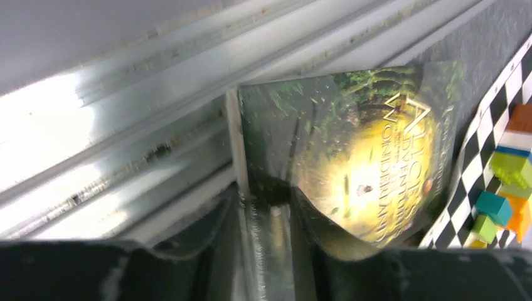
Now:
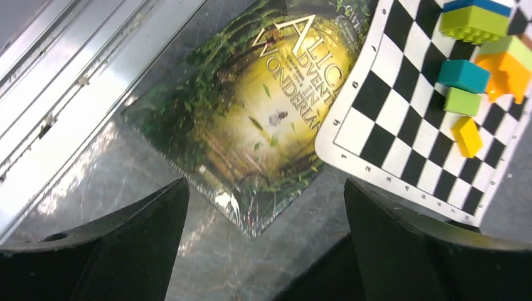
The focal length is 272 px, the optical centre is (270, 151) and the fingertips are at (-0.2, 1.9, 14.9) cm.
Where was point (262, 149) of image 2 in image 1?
[336, 217]
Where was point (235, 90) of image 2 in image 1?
[351, 138]
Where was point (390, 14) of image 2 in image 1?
[469, 139]
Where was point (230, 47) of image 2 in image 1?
[371, 92]
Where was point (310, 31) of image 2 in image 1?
[422, 121]
